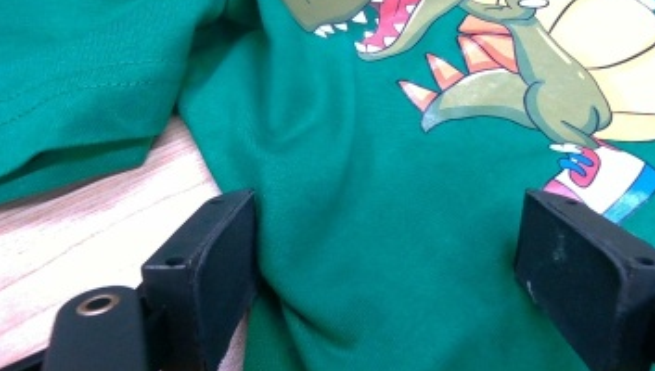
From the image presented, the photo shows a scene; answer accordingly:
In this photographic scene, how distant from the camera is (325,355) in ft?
0.271

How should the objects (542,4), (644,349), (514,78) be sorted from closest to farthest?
(644,349), (514,78), (542,4)

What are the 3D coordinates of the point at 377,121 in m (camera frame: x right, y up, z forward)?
(0.014, 0.018, 0.115)

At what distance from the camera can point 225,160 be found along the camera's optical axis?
0.347ft

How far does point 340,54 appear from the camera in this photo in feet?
0.425

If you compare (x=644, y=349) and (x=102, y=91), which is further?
(x=102, y=91)

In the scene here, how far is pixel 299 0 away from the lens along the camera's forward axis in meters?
0.135

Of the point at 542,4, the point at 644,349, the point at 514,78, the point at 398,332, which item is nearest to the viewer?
the point at 644,349

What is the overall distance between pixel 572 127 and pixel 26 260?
155 mm

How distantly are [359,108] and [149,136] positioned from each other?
5.8cm

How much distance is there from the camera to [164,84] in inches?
4.33

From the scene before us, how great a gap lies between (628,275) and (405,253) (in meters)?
0.044

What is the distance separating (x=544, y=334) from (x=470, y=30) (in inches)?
4.04

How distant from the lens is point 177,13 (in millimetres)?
113

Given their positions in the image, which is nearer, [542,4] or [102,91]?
[102,91]

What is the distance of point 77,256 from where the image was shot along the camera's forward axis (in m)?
0.111

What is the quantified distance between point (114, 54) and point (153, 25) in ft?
0.043

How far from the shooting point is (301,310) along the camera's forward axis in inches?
3.40

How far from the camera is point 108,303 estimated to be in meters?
0.065

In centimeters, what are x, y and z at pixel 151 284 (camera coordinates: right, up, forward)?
(-2.8, -1.6, 6.6)

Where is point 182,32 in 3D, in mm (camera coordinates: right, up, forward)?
(-39, 42, 112)

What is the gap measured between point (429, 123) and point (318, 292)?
0.058 metres

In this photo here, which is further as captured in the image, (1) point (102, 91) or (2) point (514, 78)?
(2) point (514, 78)
